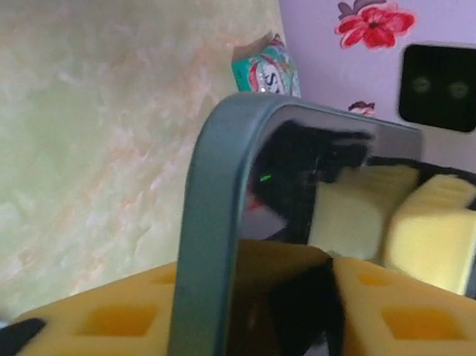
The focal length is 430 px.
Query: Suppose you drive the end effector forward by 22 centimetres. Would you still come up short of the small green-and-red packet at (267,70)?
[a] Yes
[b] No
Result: [a] Yes
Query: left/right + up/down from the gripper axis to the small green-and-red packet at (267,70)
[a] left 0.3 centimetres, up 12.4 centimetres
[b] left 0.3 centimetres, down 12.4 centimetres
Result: [b] left 0.3 centimetres, down 12.4 centimetres
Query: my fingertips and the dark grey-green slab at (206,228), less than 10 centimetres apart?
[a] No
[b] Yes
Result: [b] Yes
